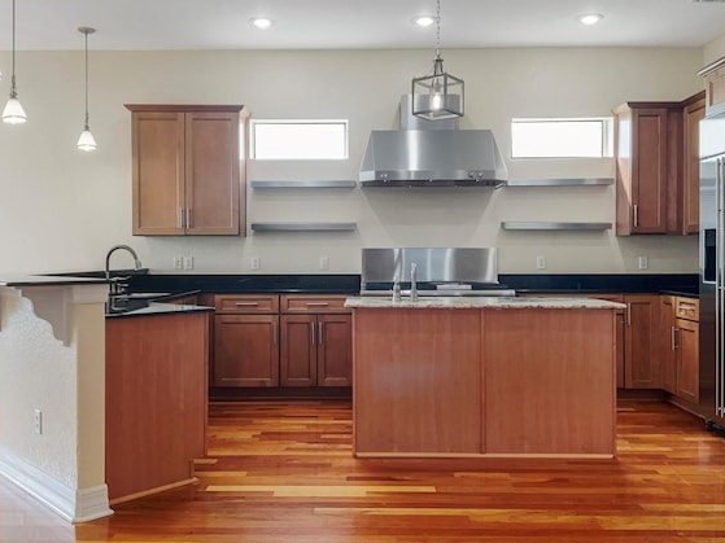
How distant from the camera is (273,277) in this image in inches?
214

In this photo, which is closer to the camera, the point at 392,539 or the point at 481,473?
the point at 392,539

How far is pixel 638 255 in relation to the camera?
5397 millimetres

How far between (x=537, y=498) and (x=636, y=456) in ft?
3.16

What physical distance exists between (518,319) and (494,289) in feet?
5.89

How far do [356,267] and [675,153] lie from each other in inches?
113

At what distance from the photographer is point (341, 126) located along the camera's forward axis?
5475 mm

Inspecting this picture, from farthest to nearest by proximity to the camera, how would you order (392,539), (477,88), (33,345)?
(477,88)
(33,345)
(392,539)

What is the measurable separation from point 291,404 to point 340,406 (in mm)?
403

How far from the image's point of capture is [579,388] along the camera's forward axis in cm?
340

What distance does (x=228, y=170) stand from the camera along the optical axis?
16.6 feet

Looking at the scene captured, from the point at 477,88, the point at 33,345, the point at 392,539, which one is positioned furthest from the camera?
the point at 477,88

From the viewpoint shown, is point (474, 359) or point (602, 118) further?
point (602, 118)

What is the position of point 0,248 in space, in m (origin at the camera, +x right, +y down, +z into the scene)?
(-3.26, -0.21, 5.41)

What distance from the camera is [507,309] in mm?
3389

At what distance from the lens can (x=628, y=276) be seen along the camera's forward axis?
5.36 m

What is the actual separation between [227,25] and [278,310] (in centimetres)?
232

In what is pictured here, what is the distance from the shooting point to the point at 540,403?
340 centimetres

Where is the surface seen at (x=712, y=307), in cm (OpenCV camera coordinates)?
(226, 23, 391)

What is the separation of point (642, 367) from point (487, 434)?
219cm

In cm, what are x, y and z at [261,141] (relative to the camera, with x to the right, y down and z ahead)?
(-93, -119, 551)

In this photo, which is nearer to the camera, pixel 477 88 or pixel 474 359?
pixel 474 359

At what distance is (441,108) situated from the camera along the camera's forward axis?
320 cm
